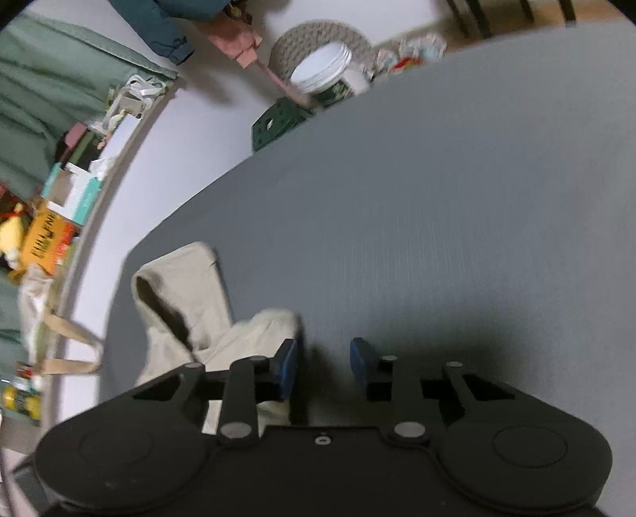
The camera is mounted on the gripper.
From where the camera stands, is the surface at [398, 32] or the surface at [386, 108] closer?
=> The surface at [386, 108] sits closer.
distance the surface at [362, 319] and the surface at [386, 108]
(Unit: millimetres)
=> Estimated: 173 millimeters.
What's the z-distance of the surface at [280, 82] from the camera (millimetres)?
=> It's about 1125 millimeters away.
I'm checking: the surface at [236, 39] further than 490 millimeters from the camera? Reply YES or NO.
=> YES
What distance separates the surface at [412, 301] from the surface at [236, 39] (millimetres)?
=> 1209 millimeters or so.
